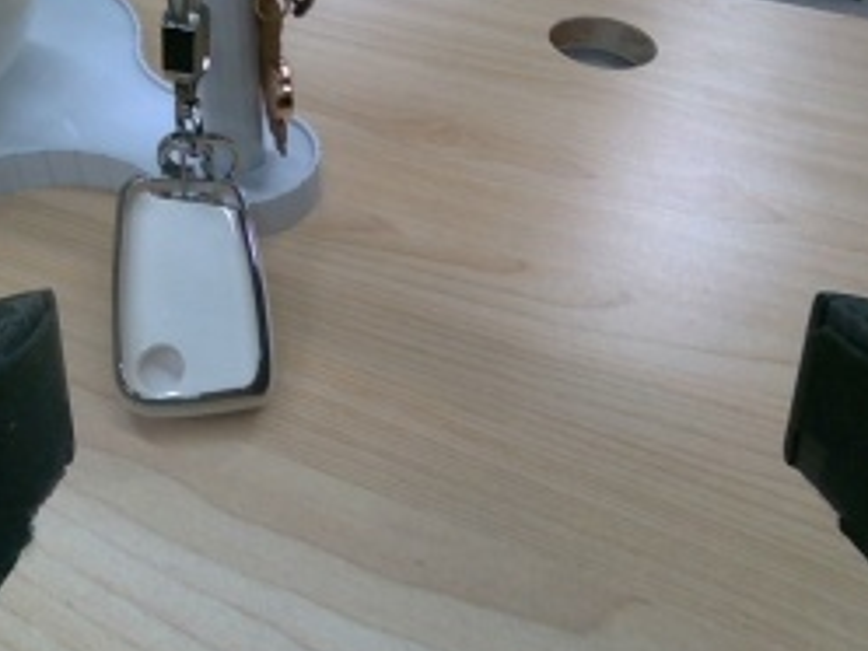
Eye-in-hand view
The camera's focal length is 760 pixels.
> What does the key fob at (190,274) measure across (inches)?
Somewhere near 1.5 inches.
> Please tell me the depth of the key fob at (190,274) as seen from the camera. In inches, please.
It's about 8.0 inches away.
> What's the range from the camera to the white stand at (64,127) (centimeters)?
Roughly 26.8 centimeters from the viewpoint.
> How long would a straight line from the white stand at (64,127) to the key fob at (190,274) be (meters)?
roughly 0.102 meters
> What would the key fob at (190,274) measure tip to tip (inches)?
Maybe 2.6 inches.
